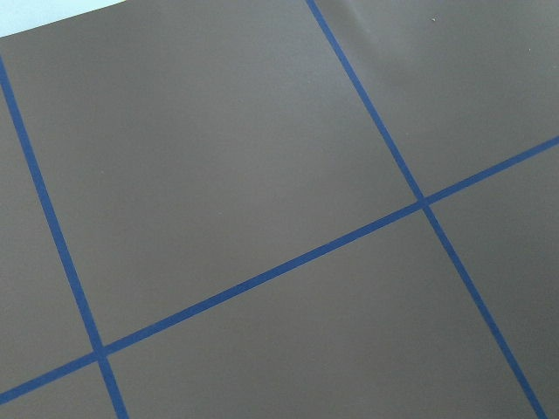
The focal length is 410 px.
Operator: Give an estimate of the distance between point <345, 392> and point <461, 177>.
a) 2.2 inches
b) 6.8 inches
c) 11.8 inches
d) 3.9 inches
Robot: c
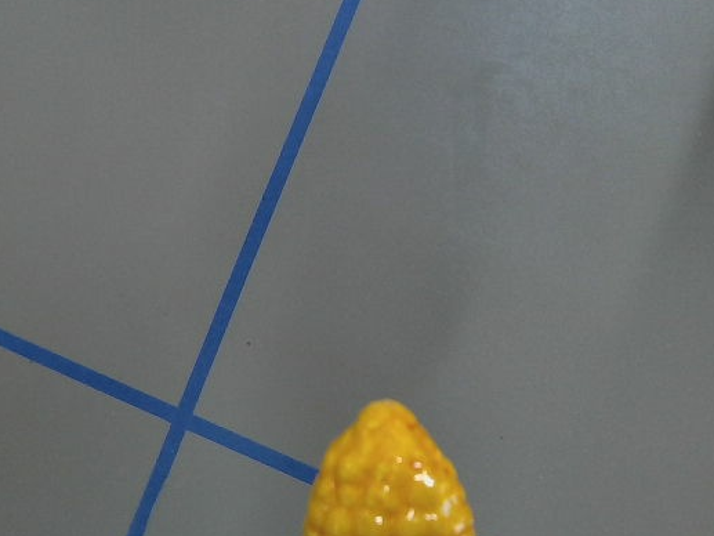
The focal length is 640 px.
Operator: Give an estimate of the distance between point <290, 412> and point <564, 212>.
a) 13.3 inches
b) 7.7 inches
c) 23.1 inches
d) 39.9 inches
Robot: b
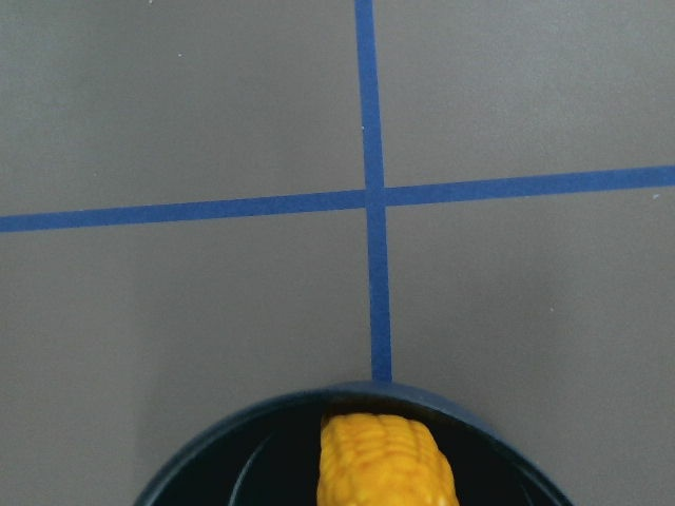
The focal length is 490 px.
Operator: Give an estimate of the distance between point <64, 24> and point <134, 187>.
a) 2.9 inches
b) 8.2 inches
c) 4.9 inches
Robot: c
